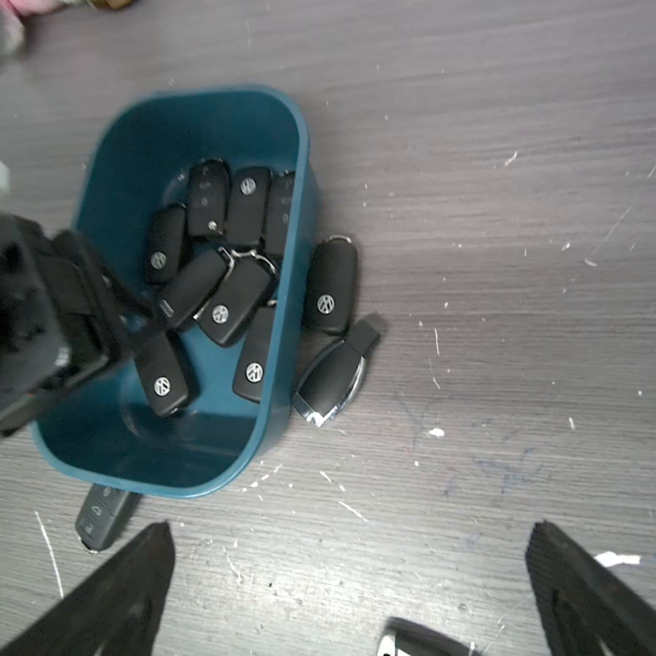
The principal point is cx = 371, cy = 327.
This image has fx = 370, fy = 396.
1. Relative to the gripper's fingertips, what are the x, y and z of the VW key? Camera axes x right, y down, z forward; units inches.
-0.9, -3.1, 6.5
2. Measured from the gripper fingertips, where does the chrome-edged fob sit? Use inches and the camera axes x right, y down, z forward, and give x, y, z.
-0.7, -0.8, 6.0
